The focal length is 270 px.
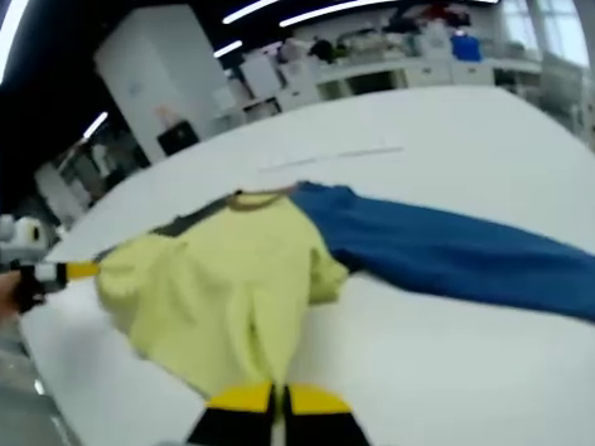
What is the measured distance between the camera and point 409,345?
6.57 inches

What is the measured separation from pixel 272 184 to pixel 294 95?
2089mm

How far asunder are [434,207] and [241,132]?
3.087 feet

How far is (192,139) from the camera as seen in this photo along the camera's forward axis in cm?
257.7

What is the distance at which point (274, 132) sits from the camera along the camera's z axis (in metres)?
0.834

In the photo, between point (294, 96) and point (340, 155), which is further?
point (294, 96)

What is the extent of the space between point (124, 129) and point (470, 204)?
5.518 m

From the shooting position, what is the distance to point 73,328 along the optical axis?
0.329m

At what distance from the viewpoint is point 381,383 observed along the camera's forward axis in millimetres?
151

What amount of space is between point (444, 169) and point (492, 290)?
0.225 meters

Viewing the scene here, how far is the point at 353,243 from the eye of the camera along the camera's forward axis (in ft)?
0.865

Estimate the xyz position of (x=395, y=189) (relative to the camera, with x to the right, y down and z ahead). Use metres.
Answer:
(0.132, -0.047, 0.340)

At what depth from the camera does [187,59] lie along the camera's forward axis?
247.2 cm

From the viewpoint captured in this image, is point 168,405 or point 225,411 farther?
point 168,405

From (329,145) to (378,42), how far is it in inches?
228.60

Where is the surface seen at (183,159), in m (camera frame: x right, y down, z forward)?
(-0.509, -0.303, 1.105)

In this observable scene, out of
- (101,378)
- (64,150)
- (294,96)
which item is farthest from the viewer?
(64,150)

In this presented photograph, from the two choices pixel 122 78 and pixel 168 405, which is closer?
pixel 168 405

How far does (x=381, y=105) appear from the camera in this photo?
74.2 cm

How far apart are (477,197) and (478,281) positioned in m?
0.138

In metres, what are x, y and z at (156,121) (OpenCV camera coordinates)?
(-1.562, -1.223, 2.576)

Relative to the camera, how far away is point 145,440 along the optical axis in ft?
0.476

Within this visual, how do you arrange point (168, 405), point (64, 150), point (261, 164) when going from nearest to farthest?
point (168, 405) → point (261, 164) → point (64, 150)
